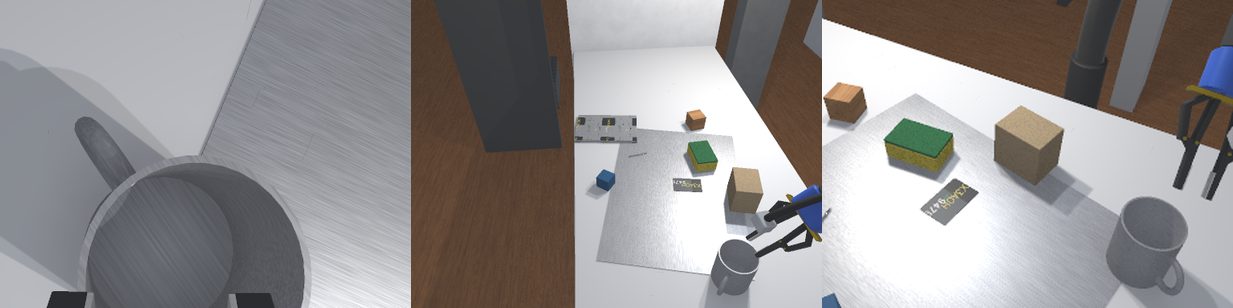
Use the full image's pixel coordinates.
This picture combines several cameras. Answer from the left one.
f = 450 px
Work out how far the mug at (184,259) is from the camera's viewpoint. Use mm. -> ~264 mm
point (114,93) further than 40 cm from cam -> Nope
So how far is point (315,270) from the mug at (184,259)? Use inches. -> ~3.3 in
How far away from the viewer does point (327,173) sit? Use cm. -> ~29.7 cm
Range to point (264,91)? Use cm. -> ~29.3 cm
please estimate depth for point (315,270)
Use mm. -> ~287 mm
